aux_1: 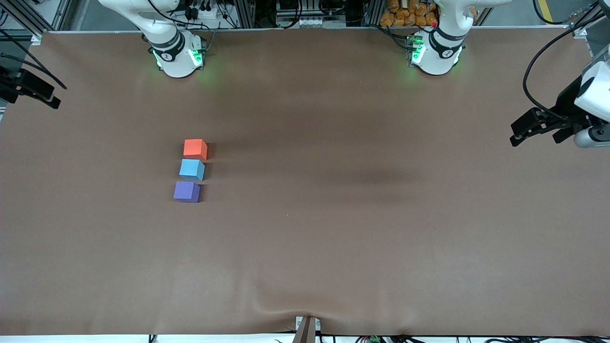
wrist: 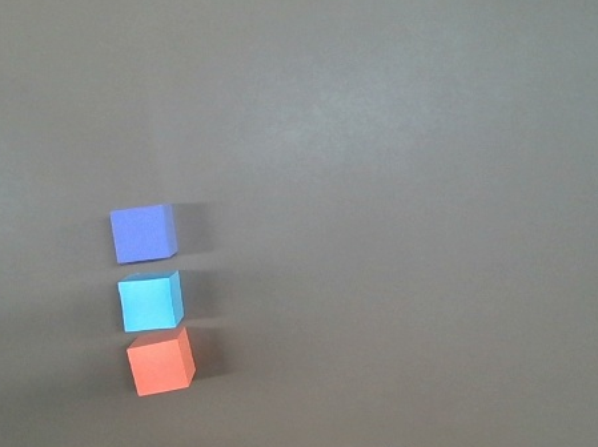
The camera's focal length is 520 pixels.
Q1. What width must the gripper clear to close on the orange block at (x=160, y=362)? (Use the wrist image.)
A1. 7.4 cm

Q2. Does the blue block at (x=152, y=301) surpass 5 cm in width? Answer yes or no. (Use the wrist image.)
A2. yes

